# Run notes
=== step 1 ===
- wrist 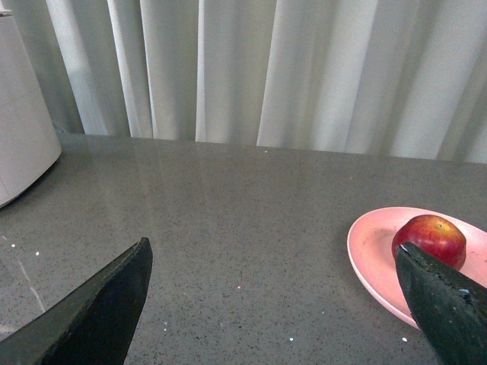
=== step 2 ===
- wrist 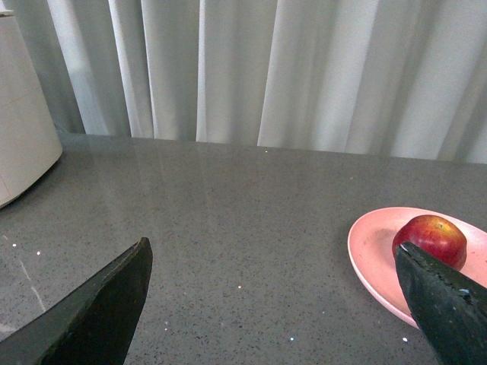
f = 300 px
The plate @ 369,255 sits 43 cm from the camera.
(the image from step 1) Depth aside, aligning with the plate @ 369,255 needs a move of 17 cm to the right and 23 cm down.
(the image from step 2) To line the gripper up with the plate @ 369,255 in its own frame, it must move 23 cm down.
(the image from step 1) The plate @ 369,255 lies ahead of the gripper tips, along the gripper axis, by 24 cm.
